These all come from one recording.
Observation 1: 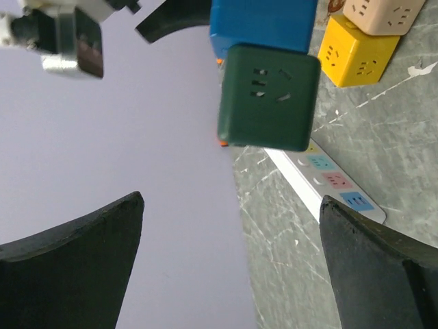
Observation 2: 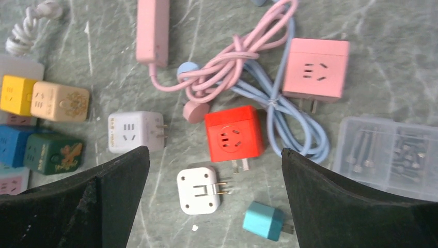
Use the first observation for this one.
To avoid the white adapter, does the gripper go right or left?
left
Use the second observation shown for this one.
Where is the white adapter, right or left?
left
